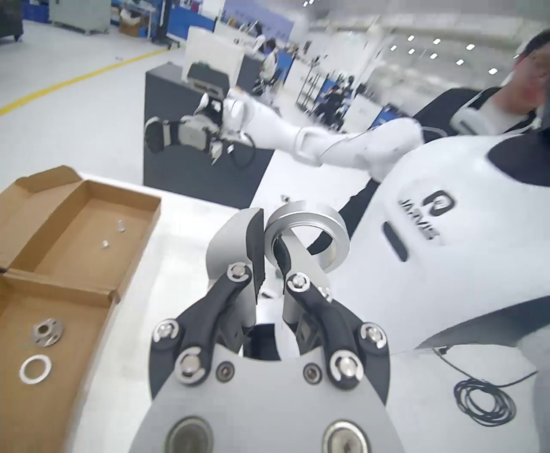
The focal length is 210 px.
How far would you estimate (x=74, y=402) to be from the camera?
299 mm

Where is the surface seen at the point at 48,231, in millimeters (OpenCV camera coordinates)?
(-530, 4, 463)

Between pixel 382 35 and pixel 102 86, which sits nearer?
pixel 102 86

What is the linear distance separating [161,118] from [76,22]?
5.511 metres

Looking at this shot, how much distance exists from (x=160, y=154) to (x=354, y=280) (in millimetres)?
1296

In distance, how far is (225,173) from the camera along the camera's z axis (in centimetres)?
134.8

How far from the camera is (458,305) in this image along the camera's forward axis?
219mm

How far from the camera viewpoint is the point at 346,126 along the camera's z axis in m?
5.413

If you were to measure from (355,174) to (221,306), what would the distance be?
179.20 inches

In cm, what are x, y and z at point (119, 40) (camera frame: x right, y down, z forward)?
(-329.9, -419.5, 415.9)

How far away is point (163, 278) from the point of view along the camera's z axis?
53.8 cm

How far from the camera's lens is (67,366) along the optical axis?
0.349 meters

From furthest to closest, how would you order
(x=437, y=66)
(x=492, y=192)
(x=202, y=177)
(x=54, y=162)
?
(x=437, y=66)
(x=54, y=162)
(x=202, y=177)
(x=492, y=192)

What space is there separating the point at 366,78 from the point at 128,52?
239.33 inches

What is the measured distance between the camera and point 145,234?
1.789 ft

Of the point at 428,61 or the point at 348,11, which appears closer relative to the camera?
the point at 428,61

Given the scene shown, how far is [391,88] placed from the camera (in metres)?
5.300

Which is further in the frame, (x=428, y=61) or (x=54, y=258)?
(x=428, y=61)

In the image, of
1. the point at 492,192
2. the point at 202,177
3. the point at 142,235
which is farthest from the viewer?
the point at 202,177

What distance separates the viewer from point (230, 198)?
152.0 cm

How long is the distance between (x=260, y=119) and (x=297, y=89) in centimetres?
636.8

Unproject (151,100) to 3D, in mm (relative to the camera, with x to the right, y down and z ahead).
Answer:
(-600, -662, 1018)

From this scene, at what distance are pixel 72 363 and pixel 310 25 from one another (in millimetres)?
7996
